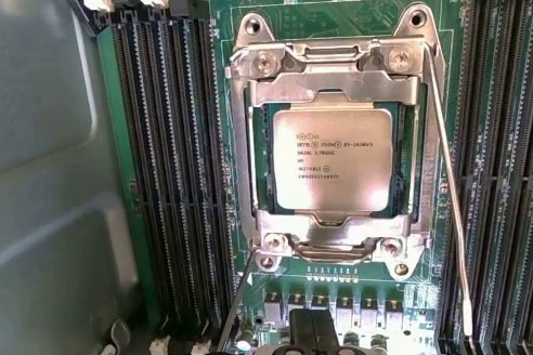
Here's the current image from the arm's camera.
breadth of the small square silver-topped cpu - 44 millimeters.
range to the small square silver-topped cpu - 156 millimeters.
